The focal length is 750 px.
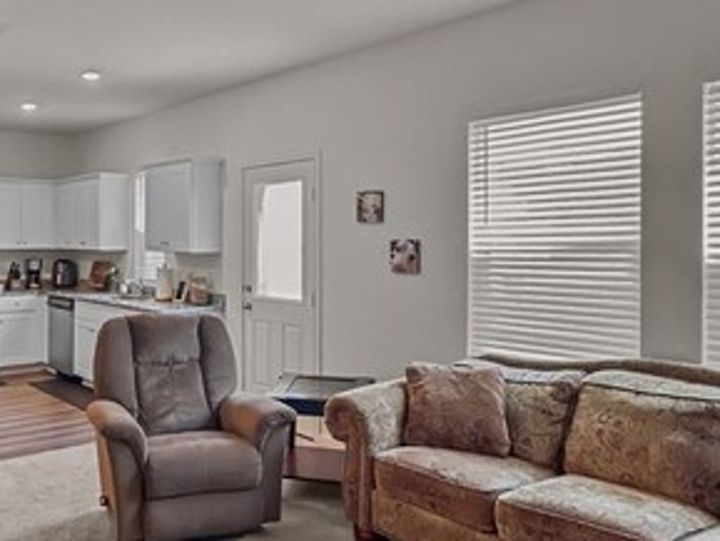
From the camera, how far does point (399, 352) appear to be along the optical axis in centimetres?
503

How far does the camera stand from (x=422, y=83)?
4960mm

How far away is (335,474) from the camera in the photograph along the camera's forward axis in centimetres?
422

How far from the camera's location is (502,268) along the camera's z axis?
462cm

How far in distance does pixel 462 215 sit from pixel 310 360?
1628mm

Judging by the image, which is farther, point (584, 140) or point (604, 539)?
point (584, 140)

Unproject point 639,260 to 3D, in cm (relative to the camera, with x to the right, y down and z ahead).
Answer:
(132, -3, 410)

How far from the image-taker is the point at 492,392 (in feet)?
12.4

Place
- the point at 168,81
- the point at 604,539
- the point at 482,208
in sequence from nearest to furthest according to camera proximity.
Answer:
the point at 604,539 < the point at 482,208 < the point at 168,81

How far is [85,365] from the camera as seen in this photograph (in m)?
7.00

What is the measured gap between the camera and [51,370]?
308 inches

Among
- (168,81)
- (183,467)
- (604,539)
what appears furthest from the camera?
(168,81)

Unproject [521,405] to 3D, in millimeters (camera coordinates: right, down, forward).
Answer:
(726, 650, 3764)

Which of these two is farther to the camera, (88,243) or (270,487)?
(88,243)

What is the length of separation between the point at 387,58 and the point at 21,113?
4011 mm

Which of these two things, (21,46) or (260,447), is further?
(21,46)

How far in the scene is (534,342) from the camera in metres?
4.48

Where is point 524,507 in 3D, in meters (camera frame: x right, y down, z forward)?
(0.60, 0.92, 3.02)

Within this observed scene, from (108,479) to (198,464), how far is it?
0.47 m

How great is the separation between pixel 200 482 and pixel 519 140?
2.61 m

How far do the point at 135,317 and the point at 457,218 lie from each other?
206 cm

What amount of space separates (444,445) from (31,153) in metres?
6.66

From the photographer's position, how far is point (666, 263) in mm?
3990
